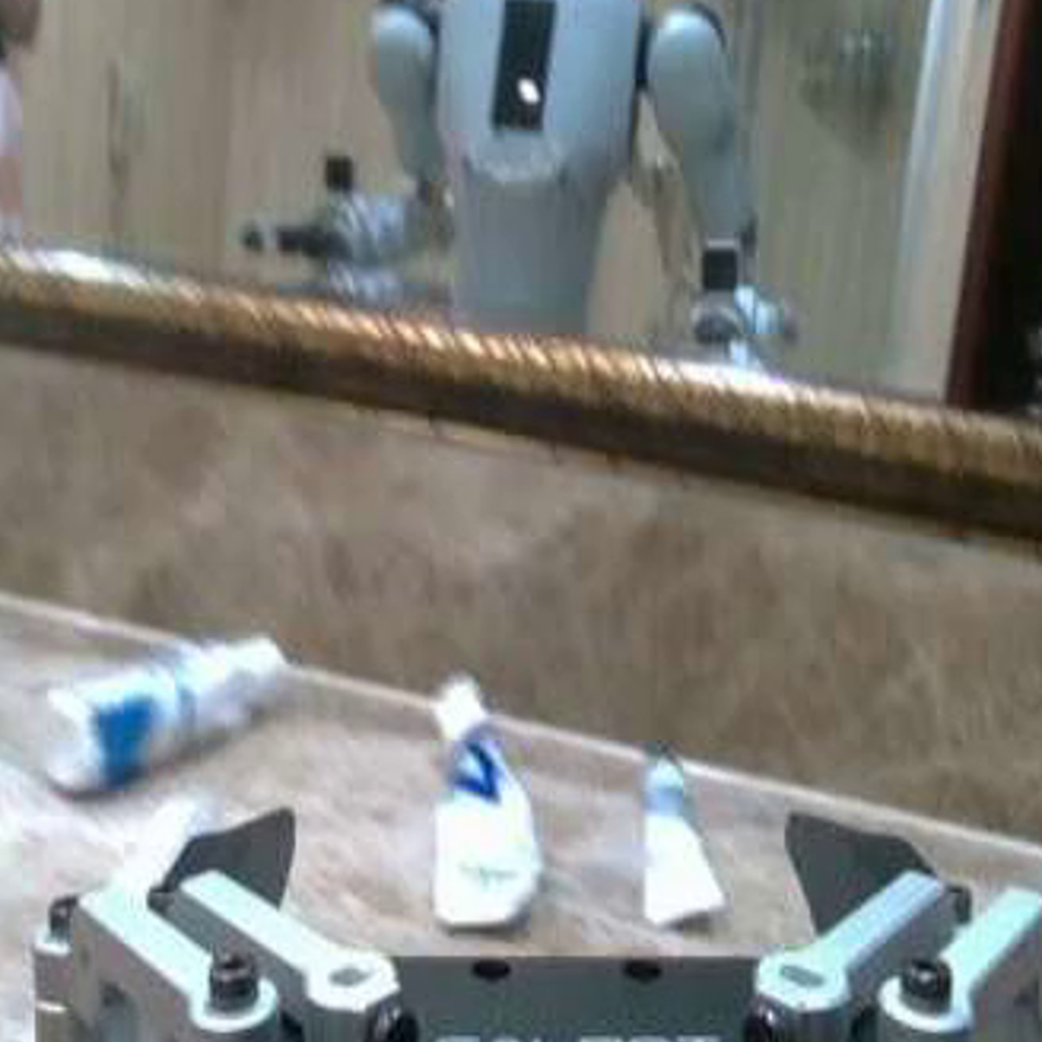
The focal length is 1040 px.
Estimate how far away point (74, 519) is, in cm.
68.0
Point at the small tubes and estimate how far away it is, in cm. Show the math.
Position in the image: (484, 805)
Opposite edges: (436, 803), (532, 803)
Size in pixels = 532 - 436 = 96 px
True size ~ 4.8 cm
Distance = focal length * true size / size in pixels = 1040 * 4.8 / 96 = 52.0 cm
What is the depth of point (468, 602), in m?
0.632
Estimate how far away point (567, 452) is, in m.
0.609
